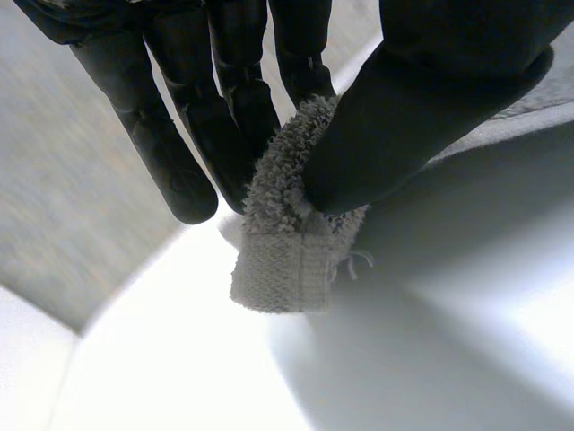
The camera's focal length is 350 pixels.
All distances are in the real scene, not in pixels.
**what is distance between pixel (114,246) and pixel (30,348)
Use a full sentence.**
The segment joining pixel (114,246) and pixel (30,348) has a length of 0.185 meters.

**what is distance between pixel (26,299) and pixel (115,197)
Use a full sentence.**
The segment joining pixel (26,299) and pixel (115,197) has a length of 0.211 meters.

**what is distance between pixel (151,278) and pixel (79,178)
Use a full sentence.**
The segment joining pixel (151,278) and pixel (79,178) has a length of 0.197 meters.

